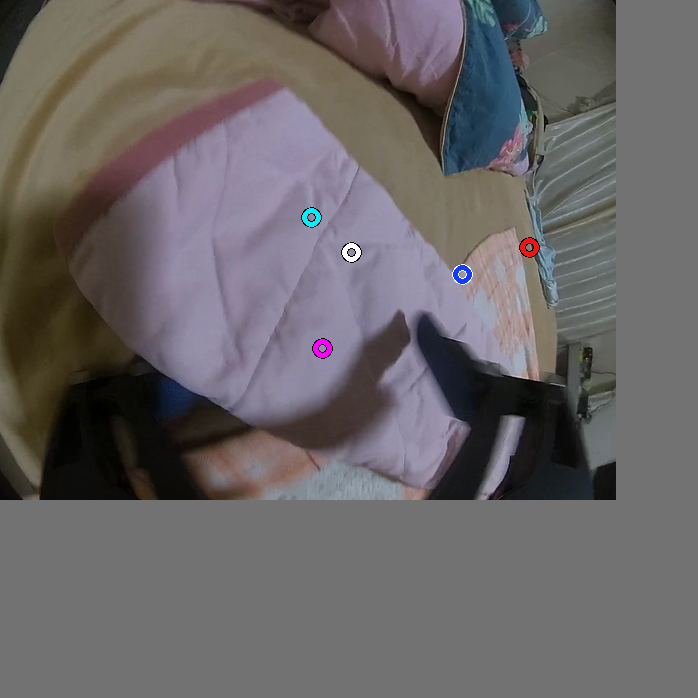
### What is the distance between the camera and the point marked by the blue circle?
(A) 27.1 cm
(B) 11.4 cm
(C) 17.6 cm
A

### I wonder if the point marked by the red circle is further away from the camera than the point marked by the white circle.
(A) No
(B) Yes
B

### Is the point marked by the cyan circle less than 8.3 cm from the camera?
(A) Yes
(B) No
B

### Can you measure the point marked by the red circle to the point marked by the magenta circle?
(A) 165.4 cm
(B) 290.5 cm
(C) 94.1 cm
C

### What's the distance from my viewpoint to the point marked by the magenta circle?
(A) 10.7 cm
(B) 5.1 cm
A

